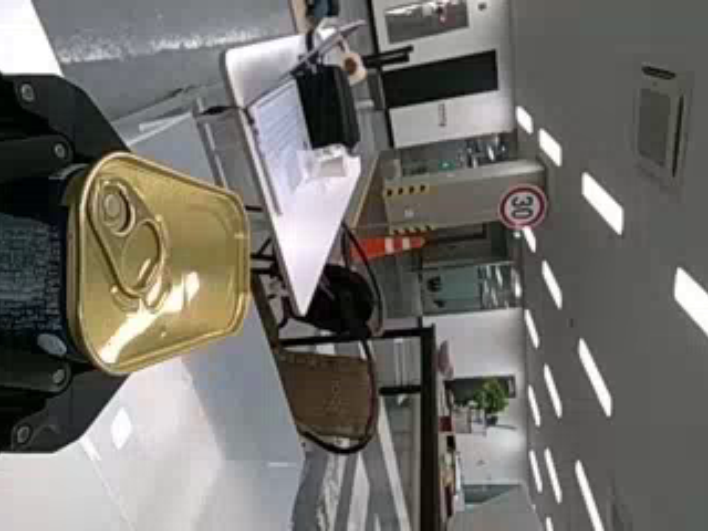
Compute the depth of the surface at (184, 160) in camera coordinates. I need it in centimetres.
It's roughly 32.9 centimetres from the lens.

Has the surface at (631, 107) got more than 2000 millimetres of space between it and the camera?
yep

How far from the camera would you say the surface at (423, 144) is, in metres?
Estimated at 8.730 metres.

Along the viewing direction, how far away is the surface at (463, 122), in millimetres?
I'd say 8549 millimetres.

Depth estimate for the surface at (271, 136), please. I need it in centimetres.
Close to 103.8 centimetres.

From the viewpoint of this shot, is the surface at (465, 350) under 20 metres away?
yep

